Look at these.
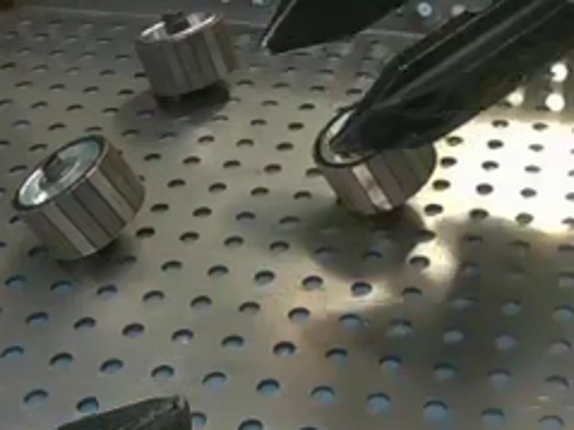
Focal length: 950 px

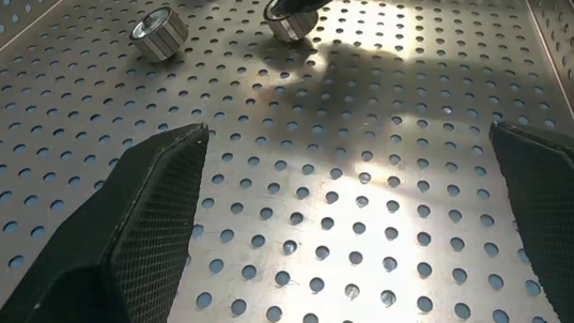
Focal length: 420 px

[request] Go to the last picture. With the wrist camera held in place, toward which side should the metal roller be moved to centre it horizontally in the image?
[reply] Right
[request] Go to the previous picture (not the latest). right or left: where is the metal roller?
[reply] Left
